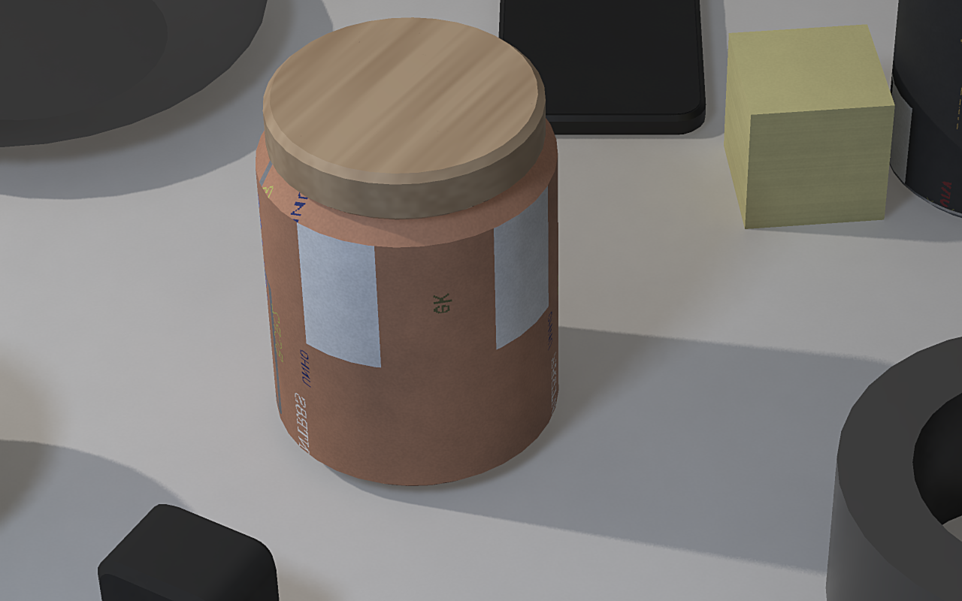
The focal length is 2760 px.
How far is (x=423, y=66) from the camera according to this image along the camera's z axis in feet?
2.438

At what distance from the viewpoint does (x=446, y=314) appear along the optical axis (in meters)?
0.732

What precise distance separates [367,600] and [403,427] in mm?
48

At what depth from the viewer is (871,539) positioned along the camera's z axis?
2.265 feet

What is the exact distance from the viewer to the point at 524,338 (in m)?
0.754

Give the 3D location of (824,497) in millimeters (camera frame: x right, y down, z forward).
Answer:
(96, 55, 771)

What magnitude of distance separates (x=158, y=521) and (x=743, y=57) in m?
0.258

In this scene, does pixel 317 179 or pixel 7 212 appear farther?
pixel 7 212

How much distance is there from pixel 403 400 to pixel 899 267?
0.601 ft

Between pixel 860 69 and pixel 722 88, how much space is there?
0.079 meters

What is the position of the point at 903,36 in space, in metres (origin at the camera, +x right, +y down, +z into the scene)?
(0.130, -0.081, 0.849)

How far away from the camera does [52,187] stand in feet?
2.915

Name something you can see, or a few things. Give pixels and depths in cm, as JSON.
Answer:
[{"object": "cube", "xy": [807, 126], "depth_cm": 84.1}]

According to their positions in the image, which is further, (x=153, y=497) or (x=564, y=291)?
(x=564, y=291)

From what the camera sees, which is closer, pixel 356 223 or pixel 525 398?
pixel 356 223

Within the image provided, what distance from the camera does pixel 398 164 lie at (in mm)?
710

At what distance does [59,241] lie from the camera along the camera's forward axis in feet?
2.844

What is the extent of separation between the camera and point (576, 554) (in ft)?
2.481
